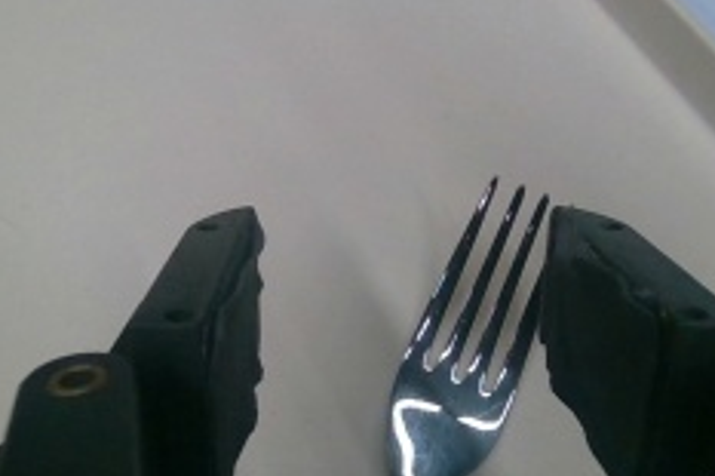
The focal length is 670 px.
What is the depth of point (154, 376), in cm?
7.1
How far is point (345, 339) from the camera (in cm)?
15.0
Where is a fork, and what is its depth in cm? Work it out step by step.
Location: (449, 406)
Edges: (401, 371), (506, 414)
Apparent size = sqrt((506 - 401)^2 + (414 - 371)^2) = 113 px
Real size ≈ 2.4 cm
Distance = focal length * real size / apparent size = 670 * 2.4 / 113 = 14.2 cm
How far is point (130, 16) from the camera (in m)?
0.188
